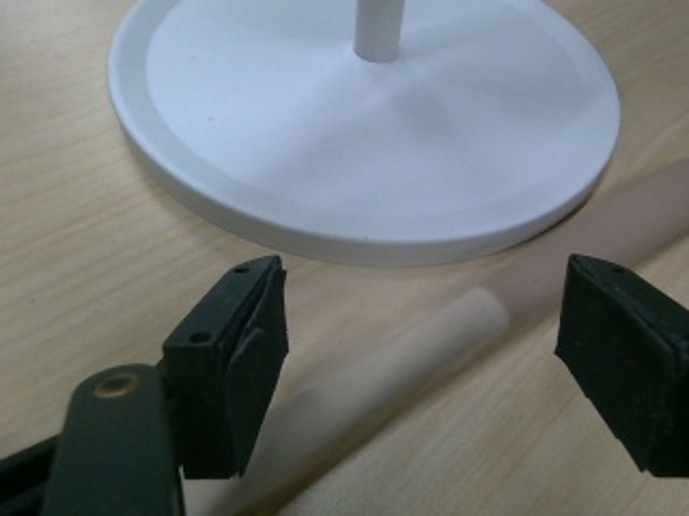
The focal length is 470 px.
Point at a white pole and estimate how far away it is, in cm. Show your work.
Pixel: (384, 44)
Edges: (356, 31), (399, 31)
Span in pixels = 399 - 356 = 43 px
Actual span: about 1.7 cm
Distance = focal length * actual span / span in pixels = 470 * 1.7 / 43 = 18.6 cm
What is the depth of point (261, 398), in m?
0.082
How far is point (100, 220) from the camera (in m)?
0.147
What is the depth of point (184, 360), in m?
0.065
